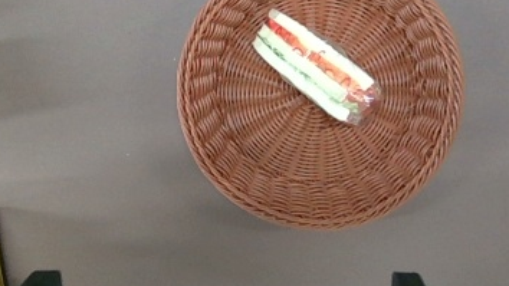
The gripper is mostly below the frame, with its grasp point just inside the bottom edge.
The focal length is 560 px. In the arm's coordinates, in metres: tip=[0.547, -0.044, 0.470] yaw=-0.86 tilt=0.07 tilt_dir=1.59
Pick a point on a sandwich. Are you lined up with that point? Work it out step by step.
Sandwich: pixel (315, 66)
Going straight down, the gripper lands at: (280, 98)
Gap right in the picture ≈ 0.037 m
Gap up in the picture ≈ 0.040 m
Picture right, in the arm's axes = (cos(yaw), sin(yaw)) = (cos(-0.86), sin(-0.86)) = (0.652, -0.758)
Picture up, in the arm's axes = (-sin(yaw), cos(yaw)) = (0.758, 0.652)
Move = gap right * picture right + gap up * picture up = 0.037 * (0.652, -0.758) + 0.040 * (0.758, 0.652) = (0.054, -0.002) m
Goal = tip + move = (0.547, -0.044) + (0.054, -0.002) = (0.601, -0.046) m
Distance to move = sqrt(0.054^2 + (-0.002)^2) = 0.054 m
Lined up (within 0.02 m)? 0.054 >= 0.02, so no
